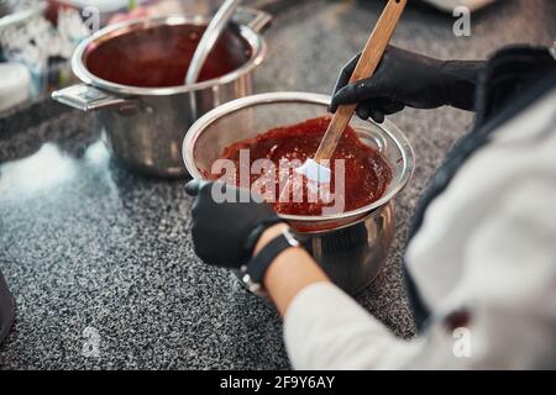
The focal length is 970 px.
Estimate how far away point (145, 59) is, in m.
1.39
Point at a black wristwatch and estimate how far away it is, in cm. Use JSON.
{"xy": [265, 261], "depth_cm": 90.9}
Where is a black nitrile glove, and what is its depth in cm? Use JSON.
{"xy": [408, 84], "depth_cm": 109.1}
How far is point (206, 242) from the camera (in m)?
0.96
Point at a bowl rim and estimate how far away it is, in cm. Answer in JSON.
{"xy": [300, 99], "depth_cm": 120.1}
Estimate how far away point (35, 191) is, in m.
1.31
